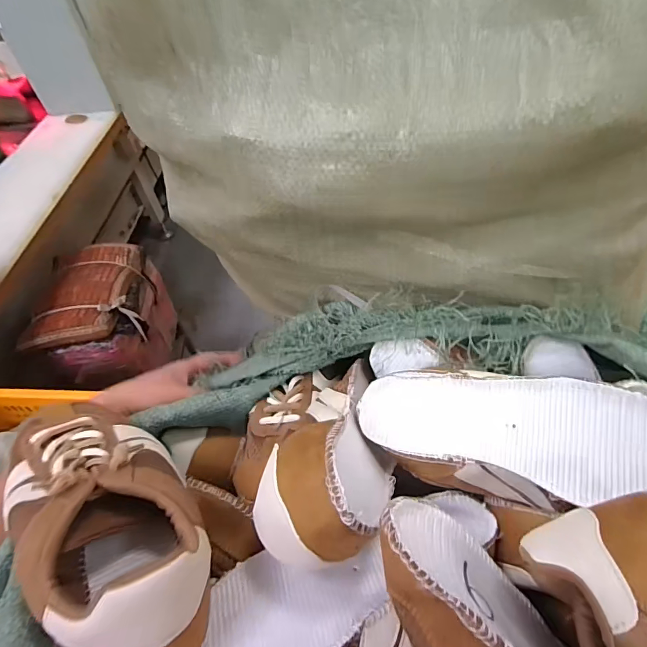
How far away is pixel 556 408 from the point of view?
10.75 inches

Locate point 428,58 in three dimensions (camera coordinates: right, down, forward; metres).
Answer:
(0.067, -0.167, 0.264)

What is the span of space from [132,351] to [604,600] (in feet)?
3.73

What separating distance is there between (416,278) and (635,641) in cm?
27.1

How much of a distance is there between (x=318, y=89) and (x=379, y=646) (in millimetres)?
352

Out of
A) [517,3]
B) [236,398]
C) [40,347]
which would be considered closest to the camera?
[517,3]

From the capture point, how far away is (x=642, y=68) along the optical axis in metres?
0.23

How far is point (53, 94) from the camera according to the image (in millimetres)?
1526

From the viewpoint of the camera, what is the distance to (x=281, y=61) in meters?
0.30

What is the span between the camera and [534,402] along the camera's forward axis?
279 millimetres

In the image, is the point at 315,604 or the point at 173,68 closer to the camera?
the point at 315,604

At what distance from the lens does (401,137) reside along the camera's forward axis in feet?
0.89

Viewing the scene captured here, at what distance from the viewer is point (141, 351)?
1177mm

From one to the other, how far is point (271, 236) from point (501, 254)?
0.20 m

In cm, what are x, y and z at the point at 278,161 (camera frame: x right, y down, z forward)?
(-3.1, -11.4, 30.2)

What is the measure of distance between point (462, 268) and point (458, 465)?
0.536 ft

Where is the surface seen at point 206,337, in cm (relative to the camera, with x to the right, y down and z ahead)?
(-48.6, 5.9, 180.7)

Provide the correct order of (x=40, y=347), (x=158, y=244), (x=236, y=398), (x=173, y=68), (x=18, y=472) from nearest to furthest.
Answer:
1. (x=18, y=472)
2. (x=173, y=68)
3. (x=236, y=398)
4. (x=40, y=347)
5. (x=158, y=244)

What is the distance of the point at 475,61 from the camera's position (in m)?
0.26

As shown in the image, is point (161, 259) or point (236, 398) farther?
point (161, 259)

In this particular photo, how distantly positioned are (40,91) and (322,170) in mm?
1679

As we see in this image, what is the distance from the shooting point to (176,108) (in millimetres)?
342
